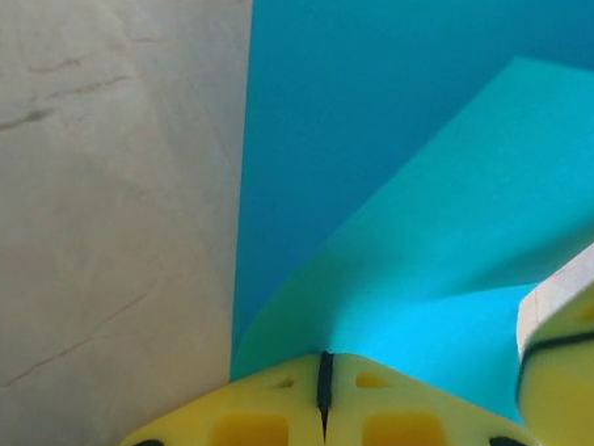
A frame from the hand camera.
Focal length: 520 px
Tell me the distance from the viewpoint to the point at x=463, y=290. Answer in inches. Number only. 4.2
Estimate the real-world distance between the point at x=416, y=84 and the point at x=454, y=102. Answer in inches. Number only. 0.4
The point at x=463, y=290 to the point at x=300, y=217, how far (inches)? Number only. 2.1
